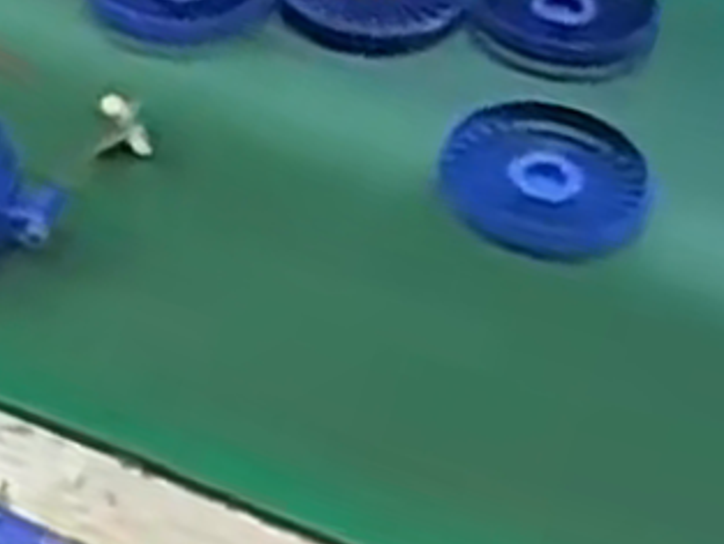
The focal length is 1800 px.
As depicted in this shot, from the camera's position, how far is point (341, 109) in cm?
78.7

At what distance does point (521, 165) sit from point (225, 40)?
15.2cm

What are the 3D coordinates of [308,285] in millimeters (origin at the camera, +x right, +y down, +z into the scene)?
(-25, 6, 836)

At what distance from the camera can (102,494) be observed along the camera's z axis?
2.024ft

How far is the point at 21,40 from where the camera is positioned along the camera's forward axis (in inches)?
29.60

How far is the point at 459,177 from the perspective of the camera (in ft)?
2.44

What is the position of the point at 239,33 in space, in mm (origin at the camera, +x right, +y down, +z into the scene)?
(-55, -108, 805)

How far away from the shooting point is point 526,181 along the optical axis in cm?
73.6

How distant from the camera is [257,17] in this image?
813mm

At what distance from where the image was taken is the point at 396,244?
2.699 ft

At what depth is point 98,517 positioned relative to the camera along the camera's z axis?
60.6 centimetres

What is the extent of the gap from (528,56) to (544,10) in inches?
0.93

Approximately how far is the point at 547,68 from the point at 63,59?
22.1 centimetres

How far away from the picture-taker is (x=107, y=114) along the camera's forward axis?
29.22 inches

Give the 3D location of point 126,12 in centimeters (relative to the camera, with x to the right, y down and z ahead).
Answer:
(-10.5, -11.5, 79.1)

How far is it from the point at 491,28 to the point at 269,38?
0.342 feet

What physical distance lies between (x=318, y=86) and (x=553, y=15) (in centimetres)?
11.8
